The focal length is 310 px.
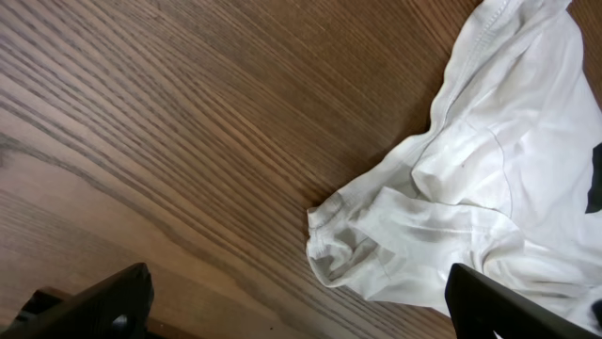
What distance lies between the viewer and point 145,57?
0.185 m

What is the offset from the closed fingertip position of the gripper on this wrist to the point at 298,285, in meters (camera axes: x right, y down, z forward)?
(-0.002, 0.075, 0.193)

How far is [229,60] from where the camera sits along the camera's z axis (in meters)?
0.191

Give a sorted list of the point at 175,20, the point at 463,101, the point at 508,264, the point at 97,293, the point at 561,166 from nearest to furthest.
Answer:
the point at 97,293 < the point at 175,20 < the point at 463,101 < the point at 561,166 < the point at 508,264

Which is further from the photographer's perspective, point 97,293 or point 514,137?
point 514,137

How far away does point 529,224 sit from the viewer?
0.259m

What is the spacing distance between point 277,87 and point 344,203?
10.8cm

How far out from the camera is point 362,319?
1.058ft

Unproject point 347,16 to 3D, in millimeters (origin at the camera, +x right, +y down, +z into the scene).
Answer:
(28, -95, 187)

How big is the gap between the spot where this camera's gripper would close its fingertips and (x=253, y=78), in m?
0.142

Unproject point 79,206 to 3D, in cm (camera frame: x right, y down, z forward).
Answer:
(-16.7, 2.7, 22.7)

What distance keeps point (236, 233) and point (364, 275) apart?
0.396ft

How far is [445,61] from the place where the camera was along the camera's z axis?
20.7 cm

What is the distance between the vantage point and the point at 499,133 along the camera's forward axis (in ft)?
0.716

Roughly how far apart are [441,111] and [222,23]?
0.161 meters

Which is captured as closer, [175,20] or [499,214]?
[175,20]

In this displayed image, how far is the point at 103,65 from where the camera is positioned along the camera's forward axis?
18.5 cm

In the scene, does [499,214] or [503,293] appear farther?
[499,214]

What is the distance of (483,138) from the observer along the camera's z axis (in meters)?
0.222

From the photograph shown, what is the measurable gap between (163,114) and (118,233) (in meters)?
0.109

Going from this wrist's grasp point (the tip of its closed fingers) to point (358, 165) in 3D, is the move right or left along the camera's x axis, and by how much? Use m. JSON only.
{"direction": "right", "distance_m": 0.045}

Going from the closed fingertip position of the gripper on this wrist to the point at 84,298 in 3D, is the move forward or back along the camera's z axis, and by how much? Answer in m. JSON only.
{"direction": "back", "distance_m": 0.026}

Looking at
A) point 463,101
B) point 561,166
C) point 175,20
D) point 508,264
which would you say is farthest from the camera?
point 508,264

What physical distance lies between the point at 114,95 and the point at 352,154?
166 mm

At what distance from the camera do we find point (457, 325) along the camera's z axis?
0.294 feet

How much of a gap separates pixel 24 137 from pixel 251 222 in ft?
0.536

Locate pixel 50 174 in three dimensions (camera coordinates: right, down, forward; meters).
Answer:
(-0.178, 0.003, 0.213)
